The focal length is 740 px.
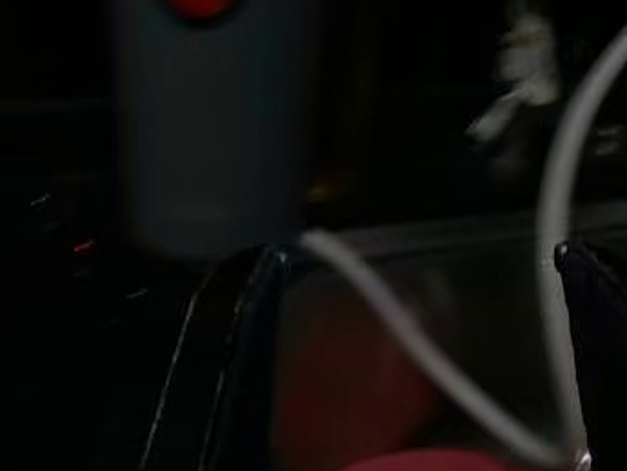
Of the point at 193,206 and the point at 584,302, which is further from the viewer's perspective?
the point at 193,206

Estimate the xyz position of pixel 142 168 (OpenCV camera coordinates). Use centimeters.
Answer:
(-8.9, -3.6, 39.7)

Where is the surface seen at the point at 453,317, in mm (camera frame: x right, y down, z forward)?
(96, 55, 511)

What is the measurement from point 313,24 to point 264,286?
32.6cm

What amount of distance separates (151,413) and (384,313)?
1.309ft

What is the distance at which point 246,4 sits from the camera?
35.7 centimetres

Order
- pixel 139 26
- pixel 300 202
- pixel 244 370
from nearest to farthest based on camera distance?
pixel 244 370 → pixel 139 26 → pixel 300 202

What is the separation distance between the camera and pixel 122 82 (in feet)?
1.250

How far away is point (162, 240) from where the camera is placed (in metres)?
0.414

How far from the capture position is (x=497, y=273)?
1.690 ft

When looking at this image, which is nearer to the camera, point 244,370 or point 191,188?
point 244,370

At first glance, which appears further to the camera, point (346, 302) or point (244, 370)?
point (346, 302)

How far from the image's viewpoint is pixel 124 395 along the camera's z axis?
0.247 feet

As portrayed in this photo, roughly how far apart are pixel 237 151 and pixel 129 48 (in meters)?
0.075

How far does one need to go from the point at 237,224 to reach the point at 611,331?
1.110 ft

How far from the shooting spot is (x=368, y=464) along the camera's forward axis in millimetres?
494

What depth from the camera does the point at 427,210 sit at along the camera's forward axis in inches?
20.58

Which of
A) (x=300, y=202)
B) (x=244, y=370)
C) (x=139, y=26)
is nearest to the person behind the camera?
(x=244, y=370)

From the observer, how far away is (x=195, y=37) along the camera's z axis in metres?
0.358

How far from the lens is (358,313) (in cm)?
47.7

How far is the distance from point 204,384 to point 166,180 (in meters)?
0.332

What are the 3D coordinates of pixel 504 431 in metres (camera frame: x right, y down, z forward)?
(0.117, 0.120, 0.461)

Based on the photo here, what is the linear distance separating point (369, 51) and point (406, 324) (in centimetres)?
17.7
